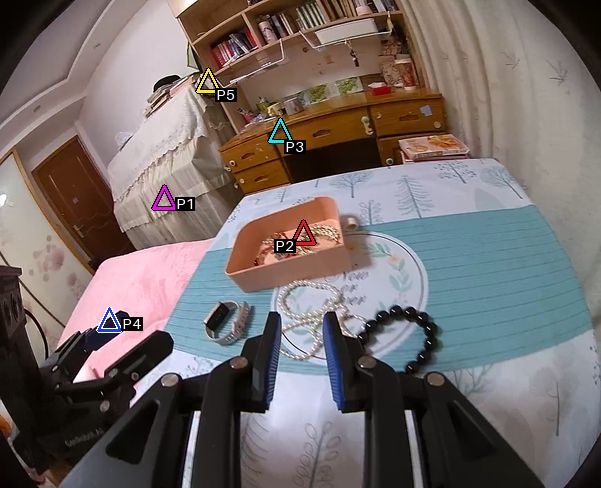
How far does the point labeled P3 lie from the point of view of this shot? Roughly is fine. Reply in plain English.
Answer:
The picture puts the point labeled P3 at a depth of 99 centimeters.
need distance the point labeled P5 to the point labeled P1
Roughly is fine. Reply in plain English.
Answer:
The actual distance between the point labeled P5 and the point labeled P1 is close to 85 centimeters.
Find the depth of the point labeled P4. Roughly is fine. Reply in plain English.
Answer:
The distance between the lens and the point labeled P4 is 15 centimeters.
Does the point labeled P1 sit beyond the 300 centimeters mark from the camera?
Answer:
No
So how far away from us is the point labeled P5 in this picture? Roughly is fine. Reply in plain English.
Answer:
The z-distance from the camera to the point labeled P5 is 97 centimeters.
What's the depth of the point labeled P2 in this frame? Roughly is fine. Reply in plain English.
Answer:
The depth of the point labeled P2 is 37 centimeters.
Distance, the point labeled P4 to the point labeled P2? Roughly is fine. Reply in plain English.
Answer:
The point labeled P4 and the point labeled P2 sit about 30 centimeters from each other.
